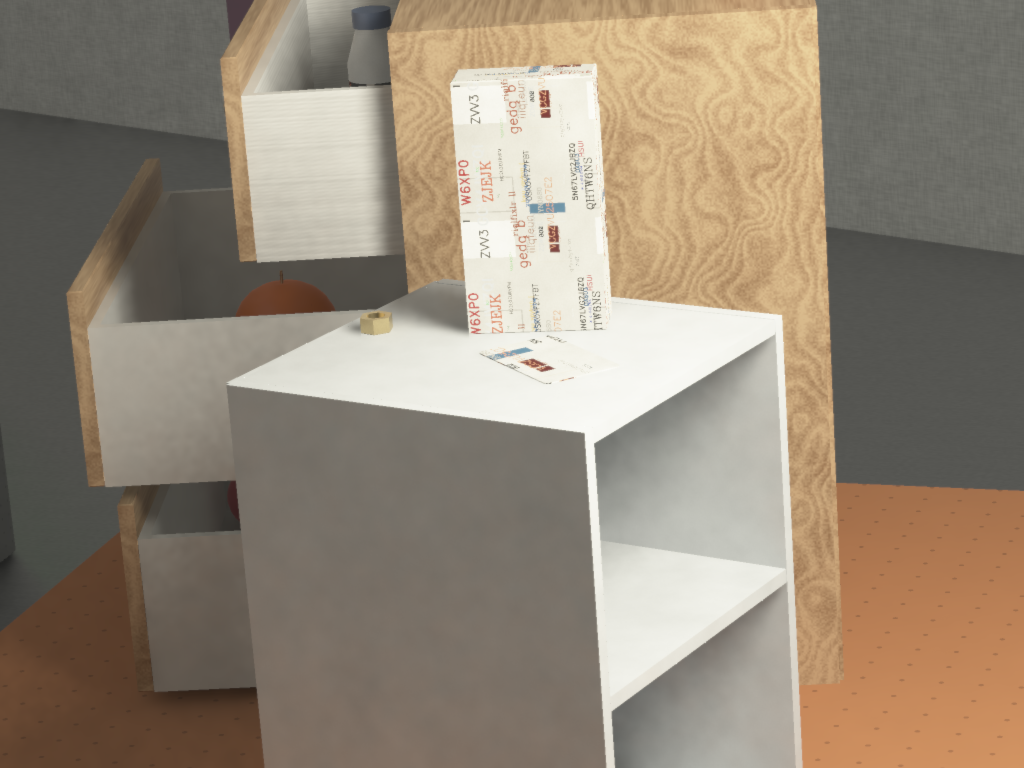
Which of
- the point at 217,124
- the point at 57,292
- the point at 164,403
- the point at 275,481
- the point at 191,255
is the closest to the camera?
the point at 275,481

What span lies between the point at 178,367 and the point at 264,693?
35.7 centimetres

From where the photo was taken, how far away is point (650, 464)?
7.164 ft

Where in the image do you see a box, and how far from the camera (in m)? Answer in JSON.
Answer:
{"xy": [532, 198], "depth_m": 2.081}

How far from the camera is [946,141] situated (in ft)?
19.649

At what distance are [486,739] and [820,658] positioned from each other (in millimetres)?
463

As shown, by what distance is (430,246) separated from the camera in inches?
91.59

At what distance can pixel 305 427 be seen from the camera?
2021 millimetres

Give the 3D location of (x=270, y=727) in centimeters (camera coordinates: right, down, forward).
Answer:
(-15.5, 22.1, 211.2)

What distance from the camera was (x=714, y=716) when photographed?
2217 millimetres

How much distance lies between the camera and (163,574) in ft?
7.979

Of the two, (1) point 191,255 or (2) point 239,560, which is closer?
(2) point 239,560

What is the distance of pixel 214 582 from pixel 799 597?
0.432 m

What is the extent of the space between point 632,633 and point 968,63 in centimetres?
398.8

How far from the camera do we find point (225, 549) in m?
2.424

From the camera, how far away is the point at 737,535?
7.097ft

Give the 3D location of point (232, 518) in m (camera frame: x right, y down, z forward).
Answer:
(-0.239, 0.115, 2.806)

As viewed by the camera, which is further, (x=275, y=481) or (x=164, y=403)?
(x=164, y=403)
